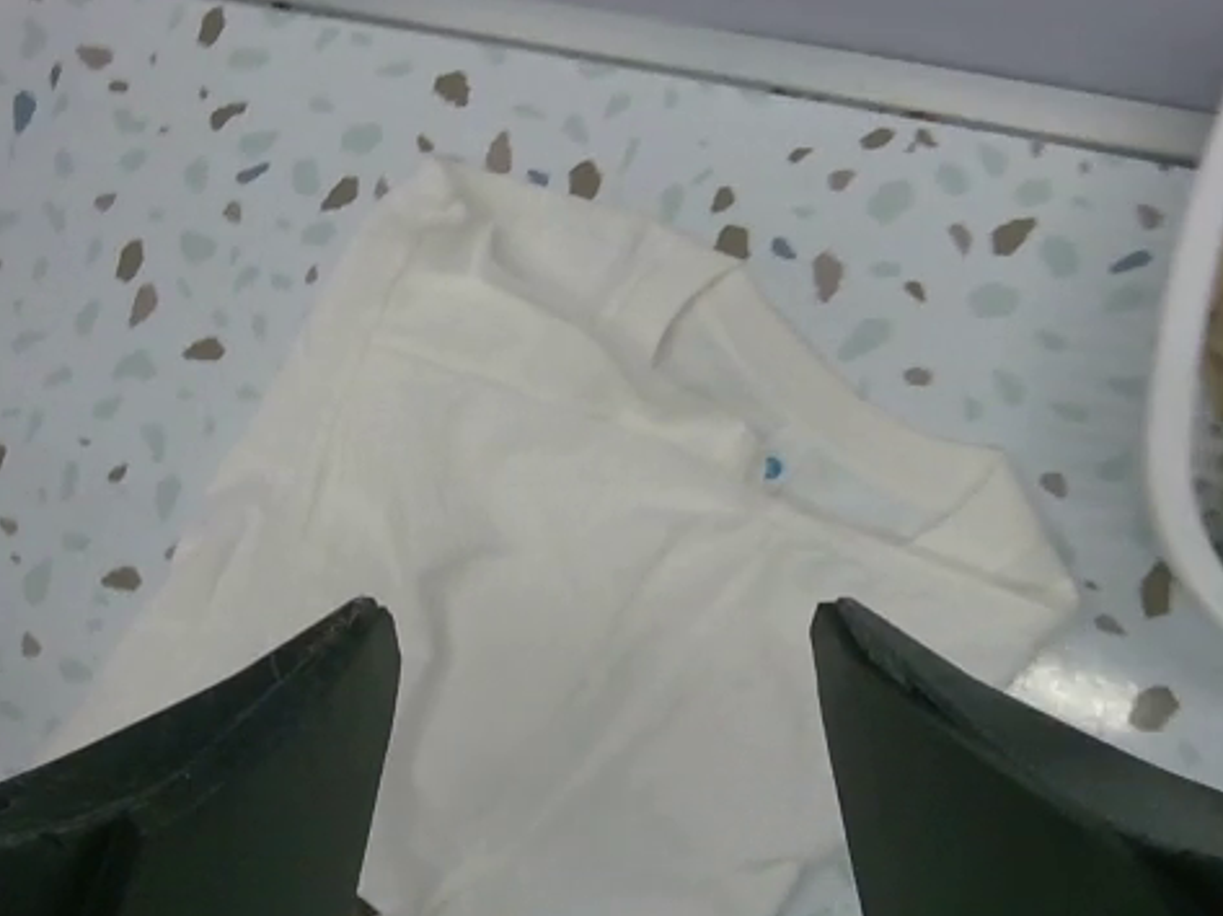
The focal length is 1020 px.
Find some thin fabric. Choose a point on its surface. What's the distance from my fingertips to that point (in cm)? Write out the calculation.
Where the fingertips would meet: pixel (600, 622), depth: about 14.9 cm
Thin fabric: pixel (546, 433), depth: about 42.2 cm
Ahead = object depth - fingertip depth = 42.2 - 14.9 = 27.3 cm
Right of the fingertips: about -2.5 cm
Down from the fingertips: about -4.5 cm
Straight-line distance = sqrt(ahead^2 + right^2 + down^2) = sqrt(27.3^2 + (-2.5)^2 + (-4.5)^2) = 27.8 cm
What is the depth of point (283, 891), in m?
0.099
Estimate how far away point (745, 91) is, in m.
0.430
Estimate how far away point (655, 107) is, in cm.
43.6
